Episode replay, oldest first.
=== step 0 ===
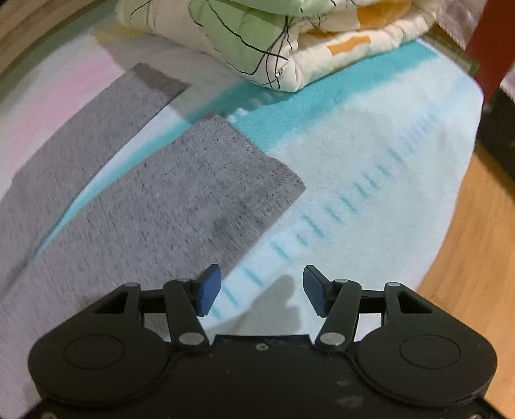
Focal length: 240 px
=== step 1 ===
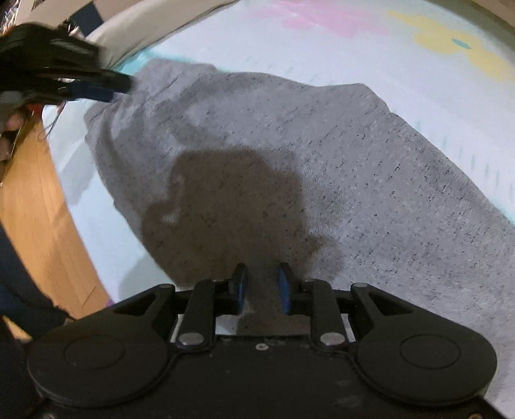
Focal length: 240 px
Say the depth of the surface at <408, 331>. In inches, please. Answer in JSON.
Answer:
{"result_in": 2.2}
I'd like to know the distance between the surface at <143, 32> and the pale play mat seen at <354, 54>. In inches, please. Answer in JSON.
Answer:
{"result_in": 17.8}
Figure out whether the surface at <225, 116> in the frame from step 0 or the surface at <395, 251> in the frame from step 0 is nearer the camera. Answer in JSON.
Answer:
{"result": "surface at <395, 251> in the frame from step 0"}
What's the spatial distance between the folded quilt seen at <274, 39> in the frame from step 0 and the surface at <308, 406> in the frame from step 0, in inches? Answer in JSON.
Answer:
{"result_in": 11.8}
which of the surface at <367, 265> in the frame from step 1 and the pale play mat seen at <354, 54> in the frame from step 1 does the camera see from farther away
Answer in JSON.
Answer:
{"result": "pale play mat seen at <354, 54> in the frame from step 1"}
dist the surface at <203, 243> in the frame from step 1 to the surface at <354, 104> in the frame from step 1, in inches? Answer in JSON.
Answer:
{"result_in": 6.7}
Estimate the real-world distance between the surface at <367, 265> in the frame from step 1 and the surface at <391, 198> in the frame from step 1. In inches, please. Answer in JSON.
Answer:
{"result_in": 2.0}
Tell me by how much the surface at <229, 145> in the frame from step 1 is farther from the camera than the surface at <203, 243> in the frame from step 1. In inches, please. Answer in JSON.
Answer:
{"result_in": 1.0}
